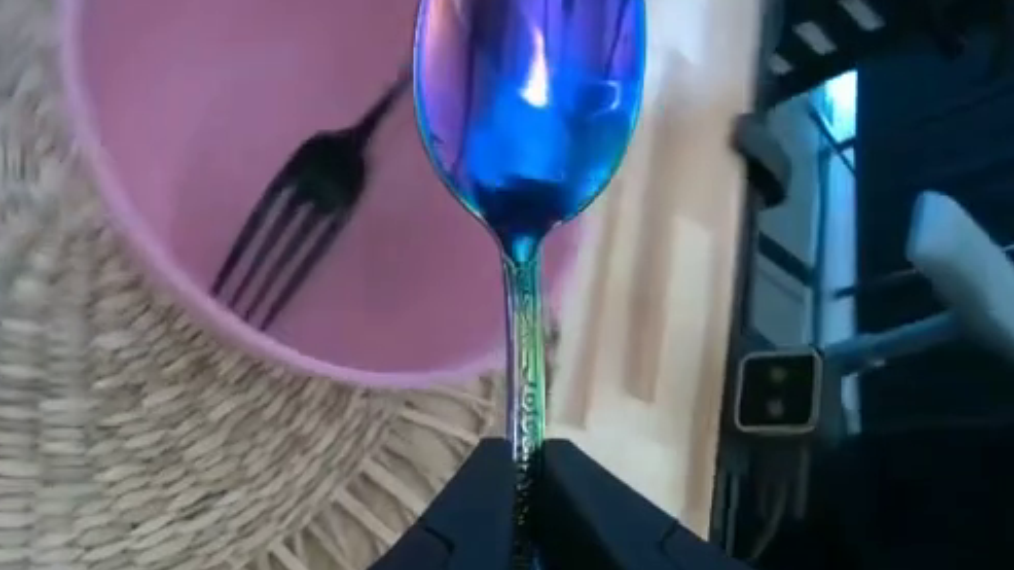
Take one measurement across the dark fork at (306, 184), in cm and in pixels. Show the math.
Actual span ≈ 2.8 cm
Endpoints: (283, 168), (351, 214)
Span in the image = √((351 - 283)² + (214 - 168)²) = 82 px
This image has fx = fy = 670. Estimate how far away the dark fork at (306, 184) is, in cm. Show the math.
Distance = focal length × actual span / span in the image = 670 × 2.8 / 82 = 22.9 cm
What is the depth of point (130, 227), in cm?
13.8
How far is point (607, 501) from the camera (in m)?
0.081
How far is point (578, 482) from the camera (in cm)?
8.7
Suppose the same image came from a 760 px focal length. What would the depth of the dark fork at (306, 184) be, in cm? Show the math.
Distance = focal length × actual span / span in the image = 760 × 2.8 / 82 = 26.0 cm
